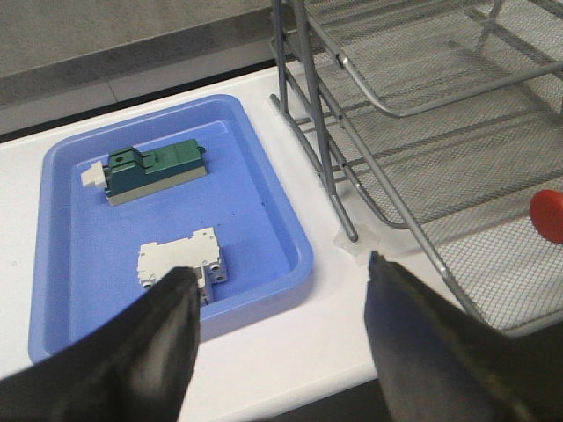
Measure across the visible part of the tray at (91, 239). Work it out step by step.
Physical size ≈ 26.0 cm
Opposite edges: (35, 266), (284, 195)
Size in pixels = √((284 − 35)² + (266 − 195)²) = 259 px
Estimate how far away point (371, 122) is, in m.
0.528
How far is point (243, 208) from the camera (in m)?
0.491
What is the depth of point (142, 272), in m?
0.402
